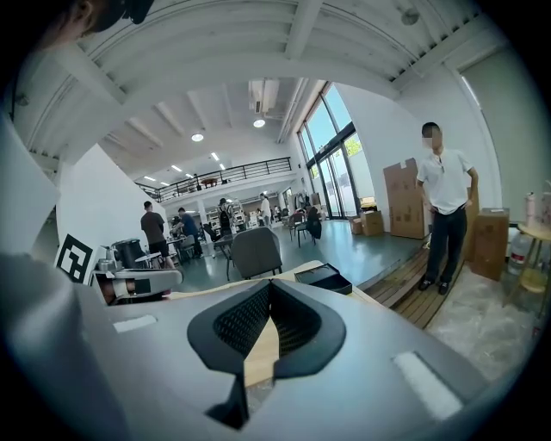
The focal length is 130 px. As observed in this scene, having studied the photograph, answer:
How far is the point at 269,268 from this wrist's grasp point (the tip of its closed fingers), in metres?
1.058

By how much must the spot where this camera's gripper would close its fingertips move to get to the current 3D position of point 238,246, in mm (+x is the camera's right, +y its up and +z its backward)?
(-277, -181, -877)

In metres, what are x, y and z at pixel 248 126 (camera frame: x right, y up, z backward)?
(-1.313, 4.580, -5.738)

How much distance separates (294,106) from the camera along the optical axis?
157.39 inches

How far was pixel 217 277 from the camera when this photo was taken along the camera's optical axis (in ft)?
6.772

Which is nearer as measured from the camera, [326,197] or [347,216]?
[347,216]

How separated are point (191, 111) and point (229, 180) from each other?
11.905 feet

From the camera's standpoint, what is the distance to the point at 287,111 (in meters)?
4.311

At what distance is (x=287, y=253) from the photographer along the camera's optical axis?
2.629m

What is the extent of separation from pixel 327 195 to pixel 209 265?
444.7 cm

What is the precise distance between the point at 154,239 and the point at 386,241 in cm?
431.5

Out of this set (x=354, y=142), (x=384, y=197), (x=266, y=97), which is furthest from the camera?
(x=266, y=97)

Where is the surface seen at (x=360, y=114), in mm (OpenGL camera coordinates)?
(1805, 2144, -2021)

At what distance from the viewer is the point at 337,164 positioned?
376.9cm

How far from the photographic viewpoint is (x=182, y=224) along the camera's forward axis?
3.352 m

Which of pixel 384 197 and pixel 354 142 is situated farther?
pixel 354 142

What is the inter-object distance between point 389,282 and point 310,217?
1.780 metres

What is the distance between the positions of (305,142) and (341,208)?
3.307m

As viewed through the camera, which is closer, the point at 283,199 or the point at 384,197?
the point at 384,197

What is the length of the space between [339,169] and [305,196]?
2018 millimetres

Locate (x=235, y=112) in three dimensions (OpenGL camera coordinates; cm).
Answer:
(-169.3, 454.7, -464.8)

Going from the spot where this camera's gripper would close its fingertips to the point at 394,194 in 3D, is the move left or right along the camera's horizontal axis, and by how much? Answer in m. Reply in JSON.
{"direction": "right", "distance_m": 2.076}

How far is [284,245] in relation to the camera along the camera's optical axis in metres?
3.234

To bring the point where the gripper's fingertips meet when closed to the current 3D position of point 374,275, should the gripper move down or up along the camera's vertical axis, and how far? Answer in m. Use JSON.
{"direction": "down", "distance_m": 0.599}

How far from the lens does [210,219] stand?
5.787 metres

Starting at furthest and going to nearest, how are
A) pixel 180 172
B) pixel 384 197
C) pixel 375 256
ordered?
pixel 180 172, pixel 384 197, pixel 375 256

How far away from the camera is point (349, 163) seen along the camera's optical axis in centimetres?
320.6
